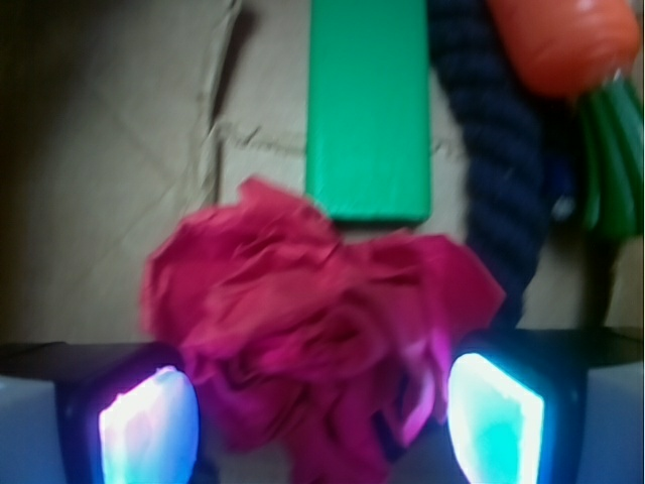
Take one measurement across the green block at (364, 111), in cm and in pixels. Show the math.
Real span ≈ 2.9 cm
Edge pixels: (307, 111), (429, 111)
Span in the image = 429 - 307 = 122 px
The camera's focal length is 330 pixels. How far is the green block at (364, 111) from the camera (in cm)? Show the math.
Distance from the camera = focal length * real span / span in the image = 330 * 2.9 / 122 = 7.8 cm
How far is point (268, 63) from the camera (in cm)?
9.6
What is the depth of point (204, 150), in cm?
9.3
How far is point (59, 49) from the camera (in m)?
0.101
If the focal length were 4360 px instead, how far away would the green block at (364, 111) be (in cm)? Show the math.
Distance from the camera = focal length * real span / span in the image = 4360 * 2.9 / 122 = 103.6 cm
